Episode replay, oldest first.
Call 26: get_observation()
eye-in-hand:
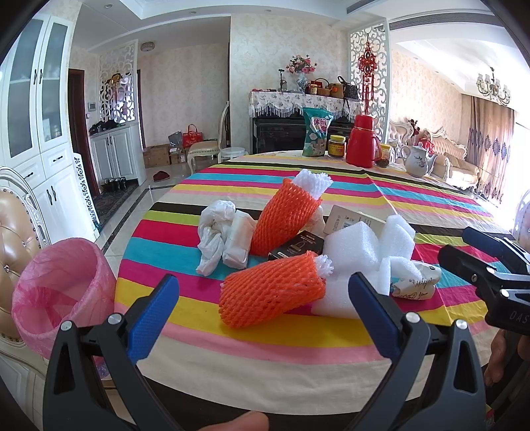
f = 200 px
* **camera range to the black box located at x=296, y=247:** 286 mm.
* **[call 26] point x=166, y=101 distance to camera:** 3253 mm.
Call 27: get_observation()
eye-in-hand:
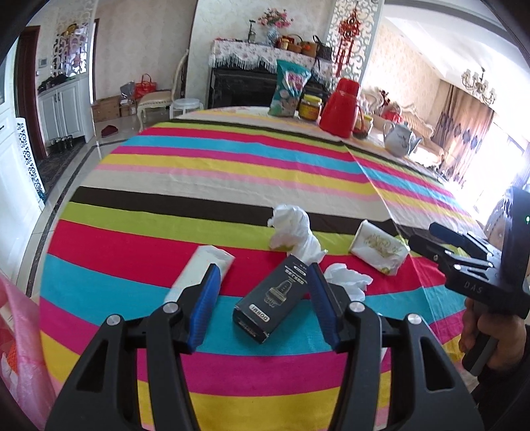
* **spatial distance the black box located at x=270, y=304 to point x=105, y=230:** 243 mm.
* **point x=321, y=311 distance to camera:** 86 mm.
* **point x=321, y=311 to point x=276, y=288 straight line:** 93 mm.
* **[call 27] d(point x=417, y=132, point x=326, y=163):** 4703 mm.
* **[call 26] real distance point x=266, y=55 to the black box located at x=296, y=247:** 2908 mm.
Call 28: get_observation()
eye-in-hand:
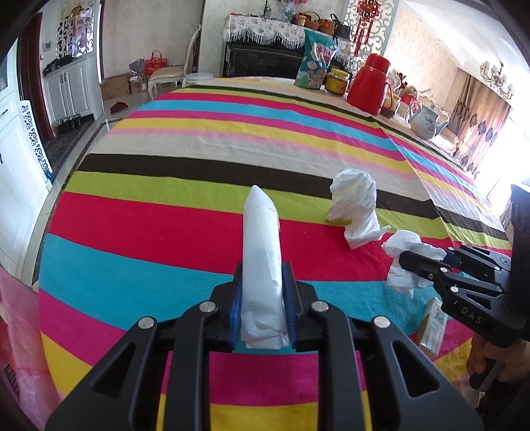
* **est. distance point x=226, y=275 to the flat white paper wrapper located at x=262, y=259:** 66 mm.
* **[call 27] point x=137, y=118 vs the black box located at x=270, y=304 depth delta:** 2414 mm.
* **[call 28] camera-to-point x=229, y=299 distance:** 83 mm.
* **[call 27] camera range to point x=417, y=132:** 3341 mm.
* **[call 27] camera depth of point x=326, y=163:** 487 mm.
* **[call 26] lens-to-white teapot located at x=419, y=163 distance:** 722 mm.
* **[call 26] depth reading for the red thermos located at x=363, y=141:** 767 mm.
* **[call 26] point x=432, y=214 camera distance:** 457 mm.
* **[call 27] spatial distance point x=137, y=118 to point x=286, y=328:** 3628 mm.
